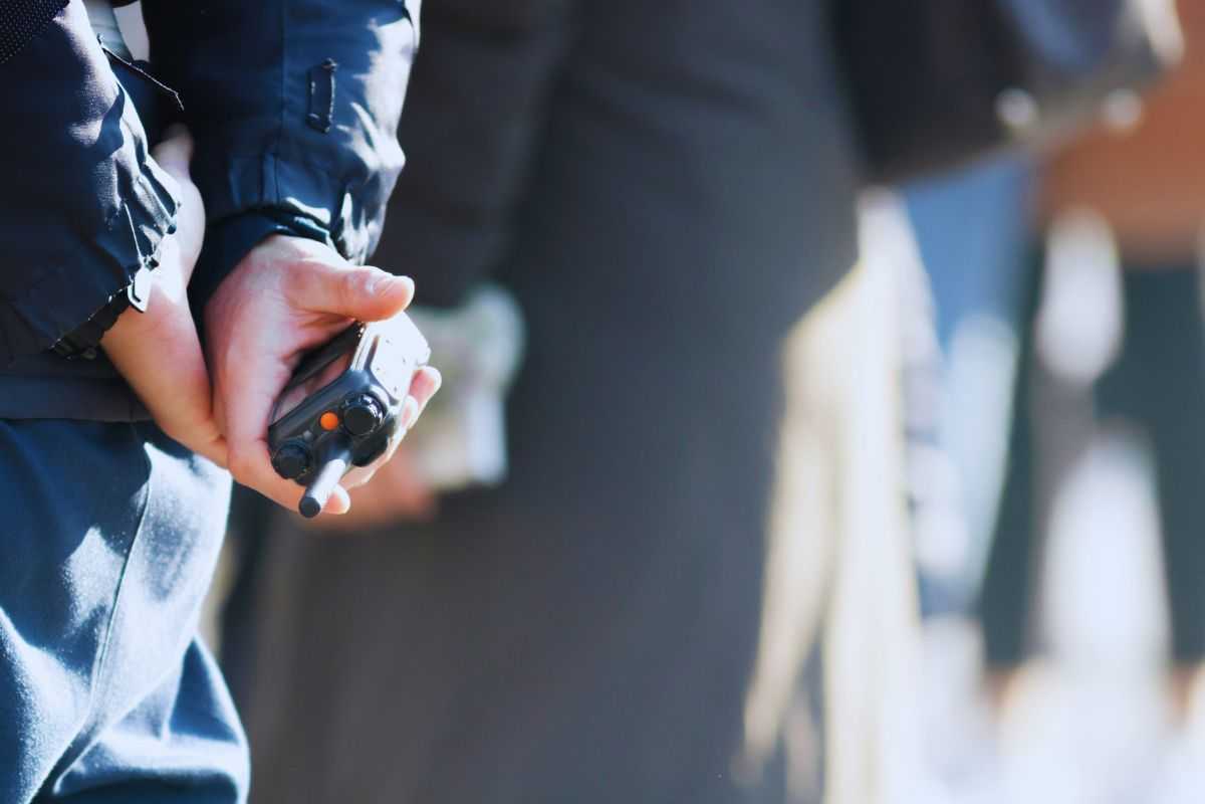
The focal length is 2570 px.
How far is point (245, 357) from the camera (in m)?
1.33
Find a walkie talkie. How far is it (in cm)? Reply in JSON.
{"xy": [344, 405], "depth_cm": 129.4}
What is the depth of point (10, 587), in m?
1.27
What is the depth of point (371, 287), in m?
1.32
